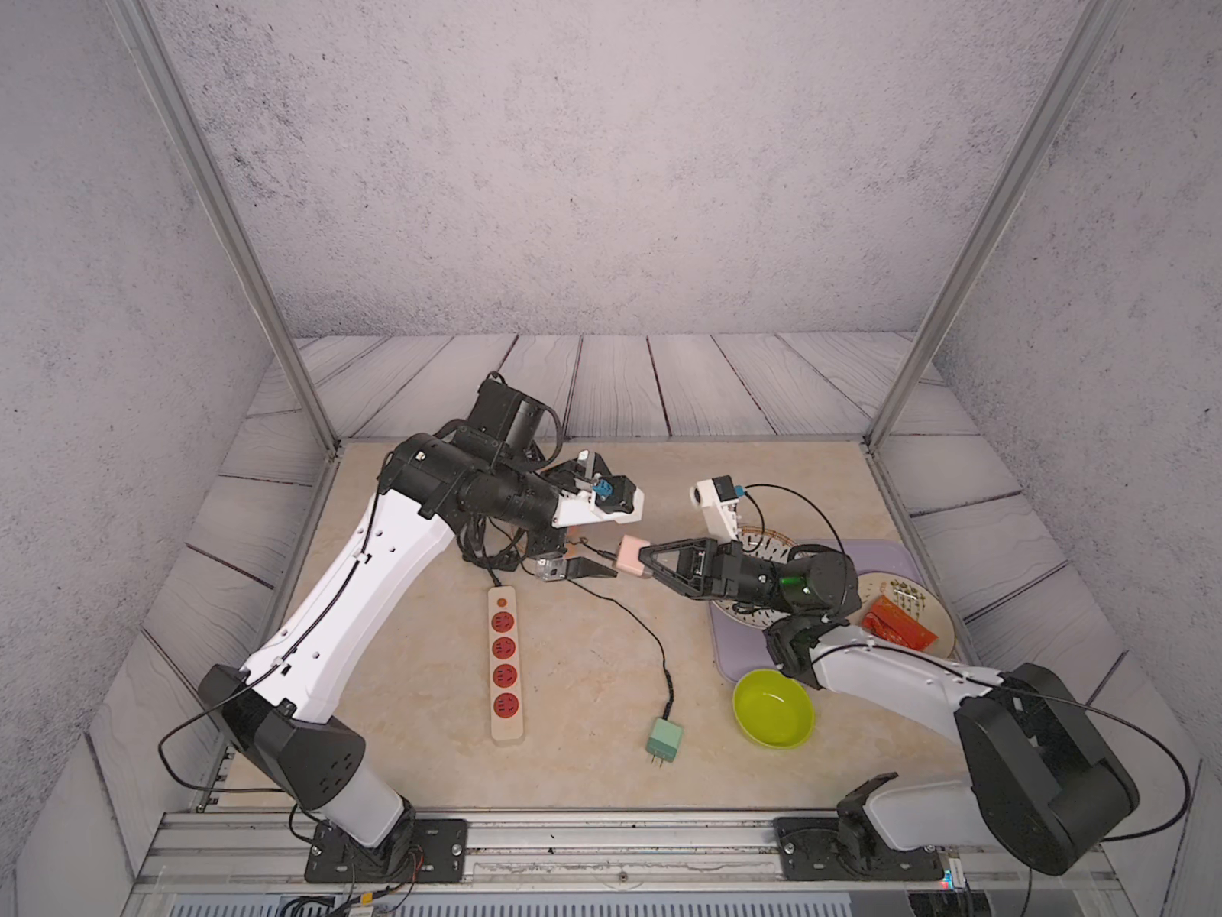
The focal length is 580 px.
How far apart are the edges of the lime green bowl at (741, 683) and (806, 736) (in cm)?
11.4
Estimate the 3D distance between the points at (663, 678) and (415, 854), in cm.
41.4
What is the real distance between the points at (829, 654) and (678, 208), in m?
0.69
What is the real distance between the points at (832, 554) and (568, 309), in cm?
64.7
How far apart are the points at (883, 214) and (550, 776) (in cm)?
99.4
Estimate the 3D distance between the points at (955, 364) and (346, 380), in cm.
114.1
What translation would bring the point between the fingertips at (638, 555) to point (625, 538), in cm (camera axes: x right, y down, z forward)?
-1.4, -2.0, 0.3
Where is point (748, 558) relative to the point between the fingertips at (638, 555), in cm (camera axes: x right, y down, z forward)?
12.7, 0.4, 1.0
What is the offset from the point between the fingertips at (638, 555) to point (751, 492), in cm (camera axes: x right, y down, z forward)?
14.0, -7.1, 3.7
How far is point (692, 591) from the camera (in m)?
0.64
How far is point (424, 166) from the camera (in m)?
0.86
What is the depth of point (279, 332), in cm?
103.5
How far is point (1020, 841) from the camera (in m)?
0.44
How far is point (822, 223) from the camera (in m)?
0.93
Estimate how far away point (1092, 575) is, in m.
0.75
